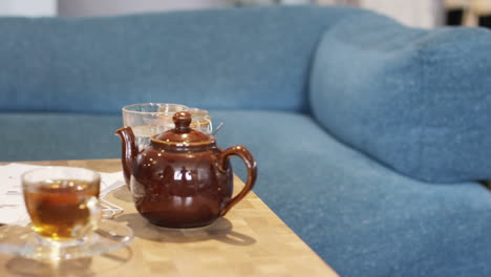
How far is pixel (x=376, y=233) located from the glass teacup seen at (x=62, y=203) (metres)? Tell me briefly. Straight line: 0.80 metres.
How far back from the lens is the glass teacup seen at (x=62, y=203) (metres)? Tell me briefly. 1.13 metres from the camera.
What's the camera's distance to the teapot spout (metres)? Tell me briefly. About 1.35 metres.
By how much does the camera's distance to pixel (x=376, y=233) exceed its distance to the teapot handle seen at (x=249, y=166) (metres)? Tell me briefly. Depth difference is 0.54 metres.
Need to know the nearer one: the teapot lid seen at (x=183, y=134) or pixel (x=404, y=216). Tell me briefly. The teapot lid seen at (x=183, y=134) is closest.
